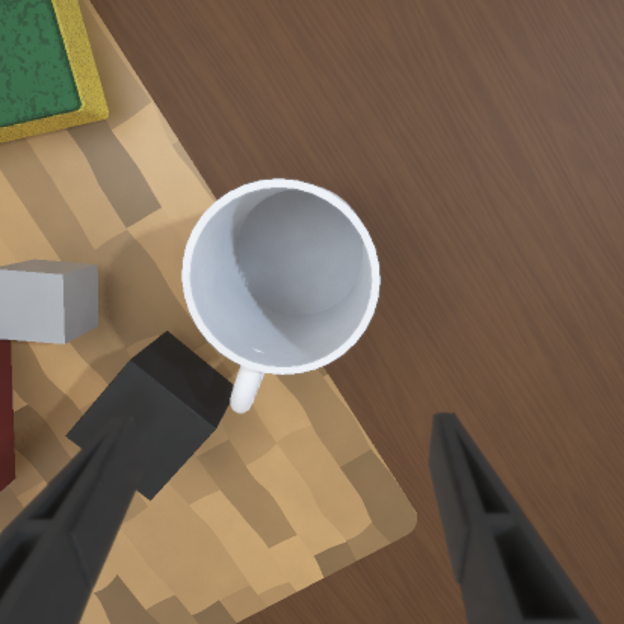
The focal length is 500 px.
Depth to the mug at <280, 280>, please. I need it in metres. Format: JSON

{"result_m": 0.287}

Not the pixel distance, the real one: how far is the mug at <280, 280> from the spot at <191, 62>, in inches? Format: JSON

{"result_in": 5.0}

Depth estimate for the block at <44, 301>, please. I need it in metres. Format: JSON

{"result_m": 0.264}

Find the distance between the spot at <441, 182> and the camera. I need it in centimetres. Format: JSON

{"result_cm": 27.3}

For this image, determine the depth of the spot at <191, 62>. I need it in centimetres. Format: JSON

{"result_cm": 26.7}

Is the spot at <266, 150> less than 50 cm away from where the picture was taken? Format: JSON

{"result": true}

